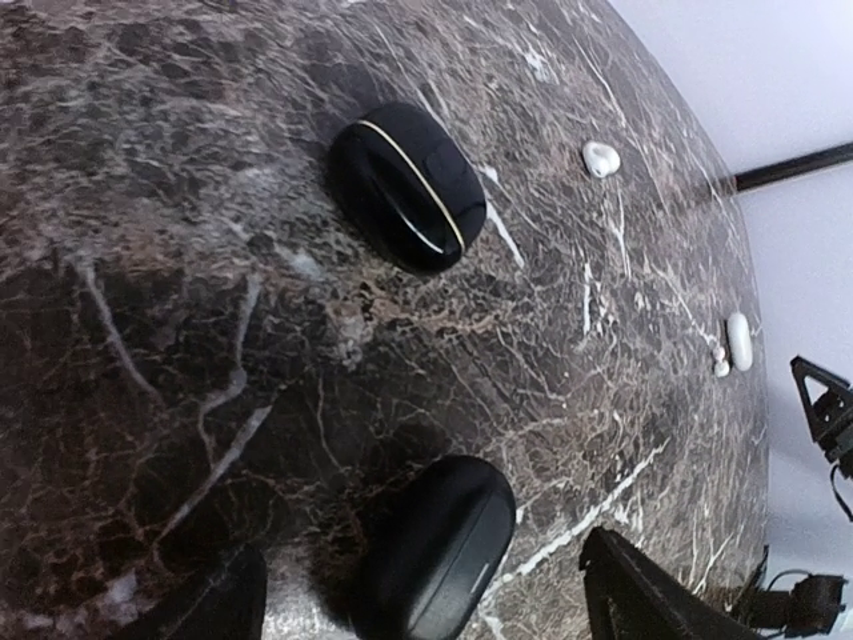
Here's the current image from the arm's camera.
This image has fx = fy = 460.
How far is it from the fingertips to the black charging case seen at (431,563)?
0.7 inches.
